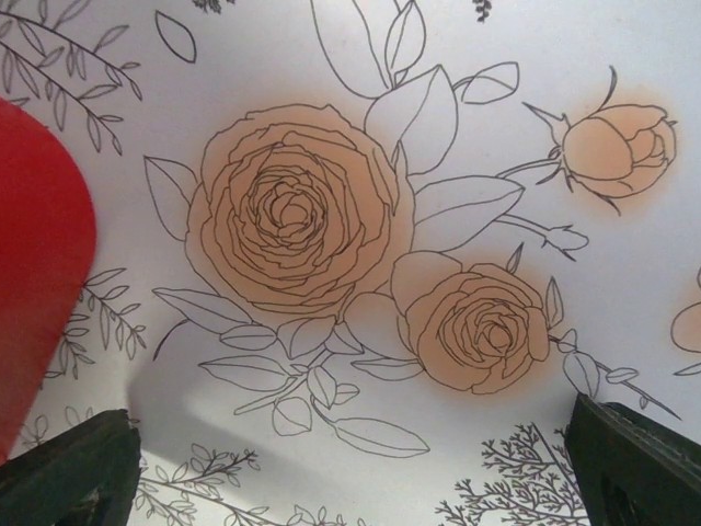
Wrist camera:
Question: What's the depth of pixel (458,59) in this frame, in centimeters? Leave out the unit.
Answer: 7.8

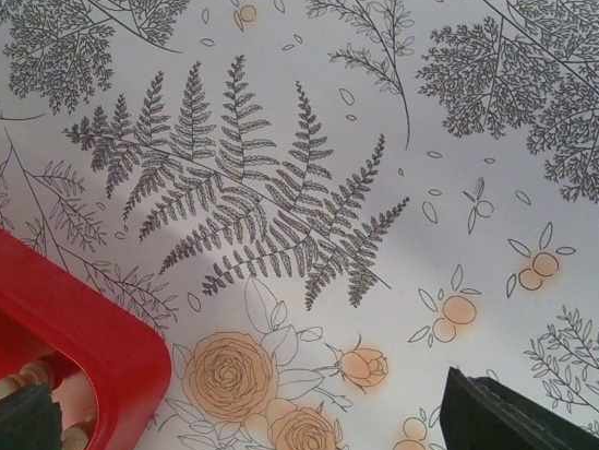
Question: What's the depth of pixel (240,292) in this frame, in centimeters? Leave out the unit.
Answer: 20.2

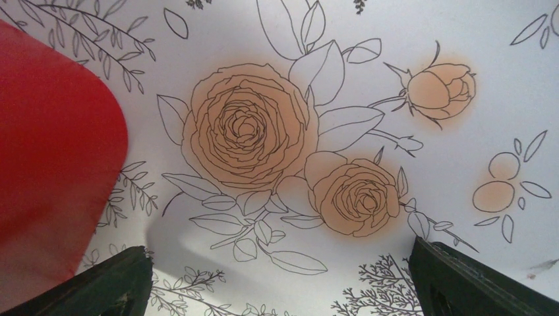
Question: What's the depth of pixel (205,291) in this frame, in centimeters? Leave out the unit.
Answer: 10.3

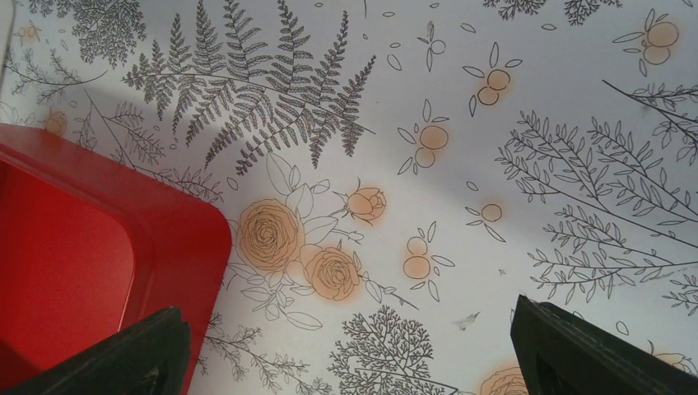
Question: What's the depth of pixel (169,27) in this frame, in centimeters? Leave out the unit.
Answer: 20.7

